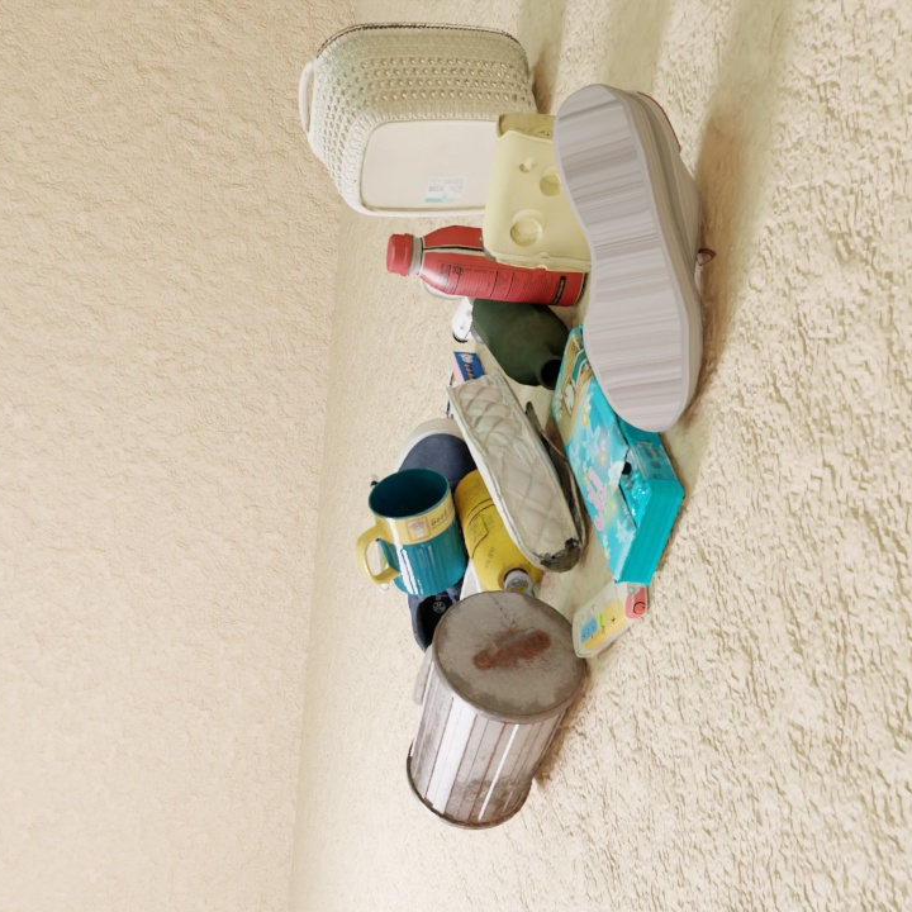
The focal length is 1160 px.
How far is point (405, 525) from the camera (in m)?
1.13
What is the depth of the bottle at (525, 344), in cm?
109.1
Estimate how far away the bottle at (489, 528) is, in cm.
113.7
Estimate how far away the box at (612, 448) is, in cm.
90.2
